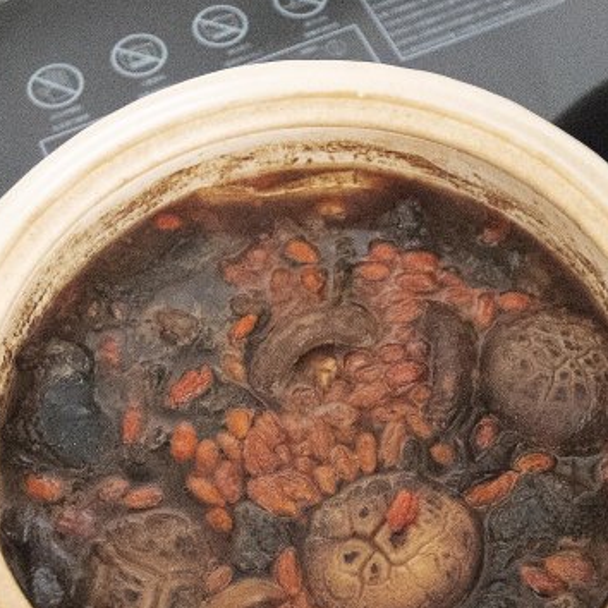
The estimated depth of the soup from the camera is 49.4 centimetres.
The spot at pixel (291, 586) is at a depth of 47.6 centimetres.
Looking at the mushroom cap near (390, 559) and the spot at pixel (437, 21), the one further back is the spot at pixel (437, 21).
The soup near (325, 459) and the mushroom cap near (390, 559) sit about 4.3 centimetres from each other.
